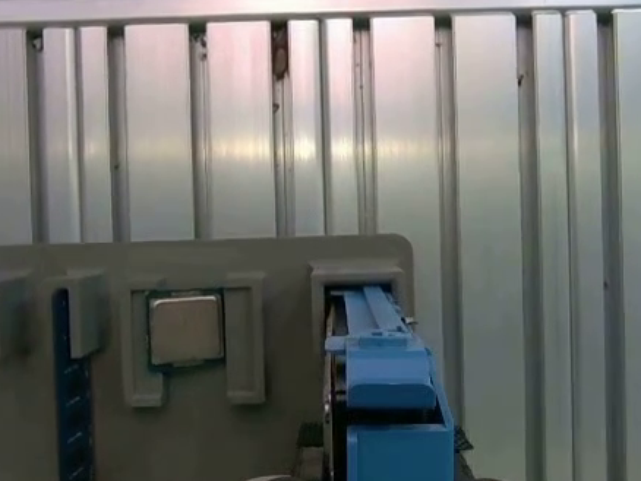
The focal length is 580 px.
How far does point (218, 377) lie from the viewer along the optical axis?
278 mm

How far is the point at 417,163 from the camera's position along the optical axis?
28.2 cm

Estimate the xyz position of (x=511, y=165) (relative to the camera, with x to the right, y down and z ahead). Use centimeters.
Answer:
(9.4, -3.7, 28.1)

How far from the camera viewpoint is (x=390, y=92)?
0.28m

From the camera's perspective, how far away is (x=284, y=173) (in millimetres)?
285

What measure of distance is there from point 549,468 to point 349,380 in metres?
0.21

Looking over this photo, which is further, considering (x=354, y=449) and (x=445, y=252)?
(x=445, y=252)

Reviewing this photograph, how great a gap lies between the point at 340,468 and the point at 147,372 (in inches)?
6.76

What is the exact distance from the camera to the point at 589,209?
281mm

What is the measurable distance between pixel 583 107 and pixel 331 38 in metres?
0.13

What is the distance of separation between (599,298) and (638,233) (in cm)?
3.8

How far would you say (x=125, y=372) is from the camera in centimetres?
26.9

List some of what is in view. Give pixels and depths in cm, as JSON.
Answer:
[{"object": "square silver chip", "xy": [183, 328], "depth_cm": 26.9}, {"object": "disk", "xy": [388, 455], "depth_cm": 11.4}, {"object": "holder", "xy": [286, 269], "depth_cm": 27.6}]

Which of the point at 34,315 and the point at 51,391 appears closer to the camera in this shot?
the point at 51,391

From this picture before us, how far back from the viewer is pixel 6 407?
0.925 ft

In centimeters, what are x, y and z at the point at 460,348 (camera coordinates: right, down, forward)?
(6.9, 5.3, 28.5)

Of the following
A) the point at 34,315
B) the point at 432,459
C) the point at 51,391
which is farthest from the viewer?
the point at 34,315

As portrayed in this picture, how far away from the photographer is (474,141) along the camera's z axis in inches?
11.06
